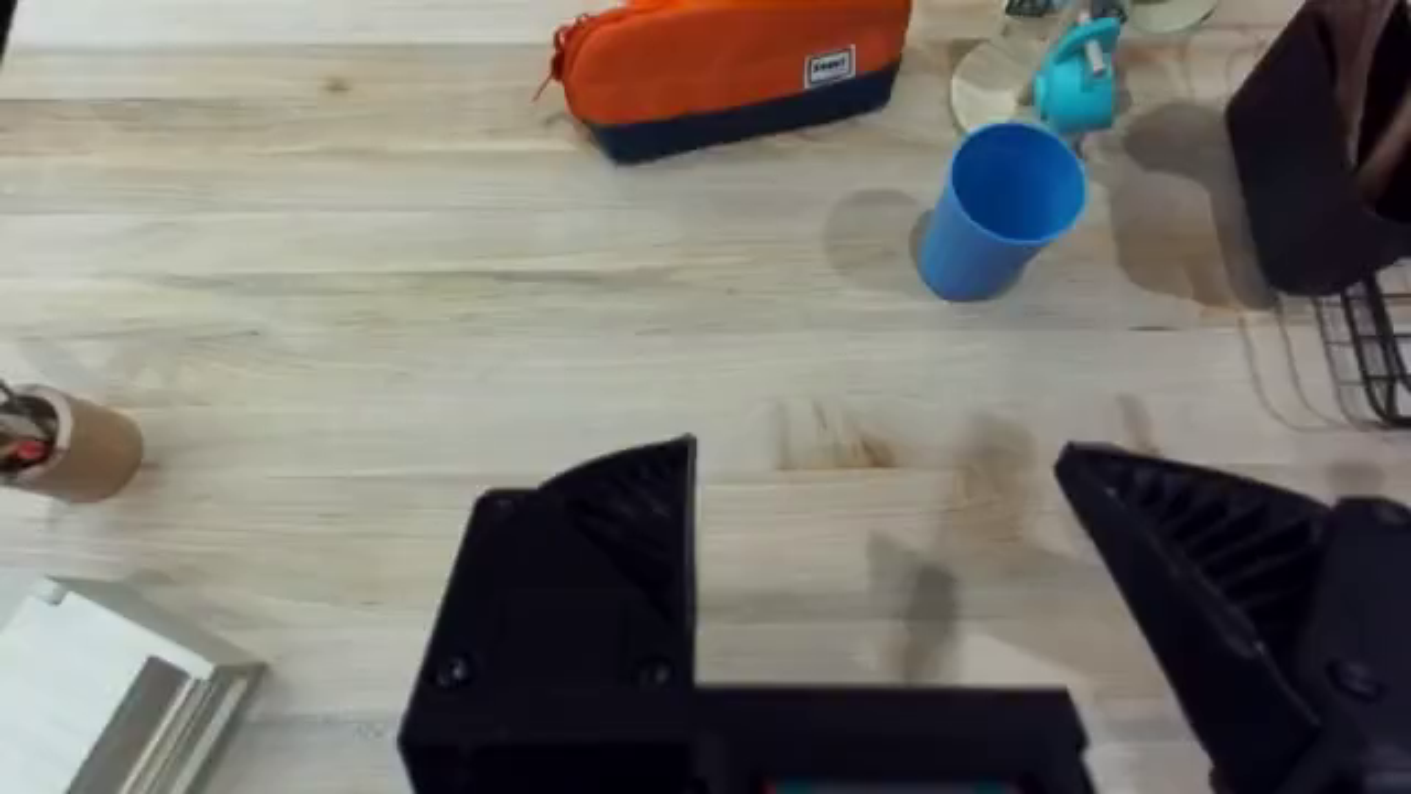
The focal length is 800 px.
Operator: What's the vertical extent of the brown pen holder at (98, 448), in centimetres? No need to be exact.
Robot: I'd say 5 centimetres.
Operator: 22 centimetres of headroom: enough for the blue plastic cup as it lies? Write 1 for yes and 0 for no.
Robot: 1
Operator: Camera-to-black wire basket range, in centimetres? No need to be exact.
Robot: Roughly 53 centimetres from the viewpoint.
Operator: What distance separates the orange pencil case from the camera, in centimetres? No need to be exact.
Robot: The depth is 51 centimetres.
